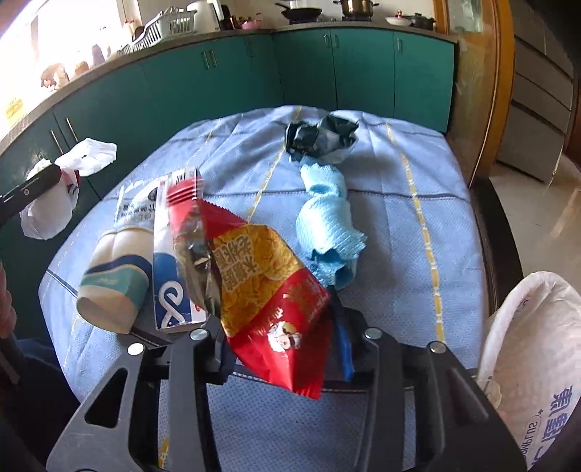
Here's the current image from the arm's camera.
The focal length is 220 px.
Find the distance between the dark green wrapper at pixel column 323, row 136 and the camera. Approximately 8.1 in.
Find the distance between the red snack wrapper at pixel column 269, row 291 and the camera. Approximately 3.5 in.
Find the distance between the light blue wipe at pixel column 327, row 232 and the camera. Approximately 5.4 in.
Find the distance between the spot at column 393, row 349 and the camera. Approximately 2.5 in.
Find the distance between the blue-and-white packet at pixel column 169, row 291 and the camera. Approximately 5.2 in.
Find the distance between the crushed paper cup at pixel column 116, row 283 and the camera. Approximately 5.1 in.
